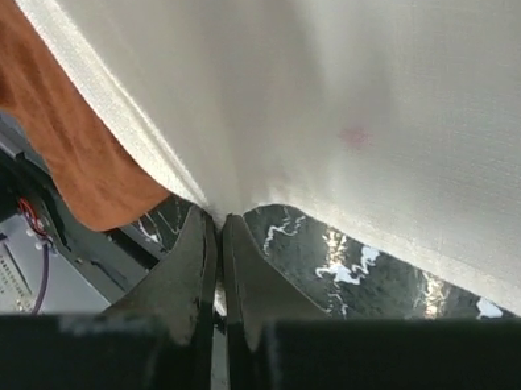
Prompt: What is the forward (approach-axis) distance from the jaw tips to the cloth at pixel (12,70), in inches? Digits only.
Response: 5.6

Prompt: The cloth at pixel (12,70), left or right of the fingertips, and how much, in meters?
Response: 0.119 left

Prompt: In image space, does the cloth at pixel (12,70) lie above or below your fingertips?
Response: above

